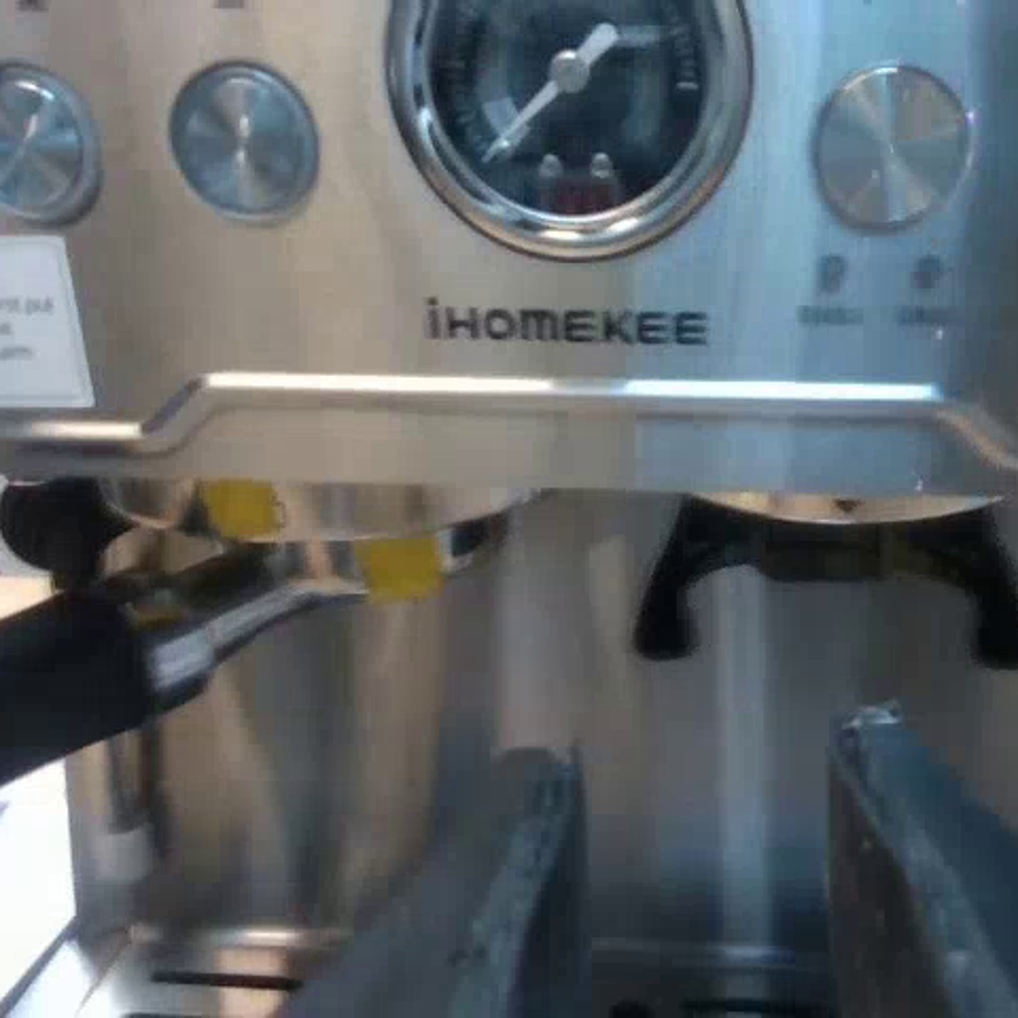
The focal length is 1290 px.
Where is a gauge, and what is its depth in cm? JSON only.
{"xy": [571, 126], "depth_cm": 17.7}
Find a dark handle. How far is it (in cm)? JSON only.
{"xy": [62, 667], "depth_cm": 24.0}
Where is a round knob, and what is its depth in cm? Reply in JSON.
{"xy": [893, 143], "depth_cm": 17.2}
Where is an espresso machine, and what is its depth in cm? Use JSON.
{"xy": [605, 457], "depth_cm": 19.0}
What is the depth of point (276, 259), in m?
0.18
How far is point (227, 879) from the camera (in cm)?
35.0
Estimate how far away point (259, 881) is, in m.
0.35
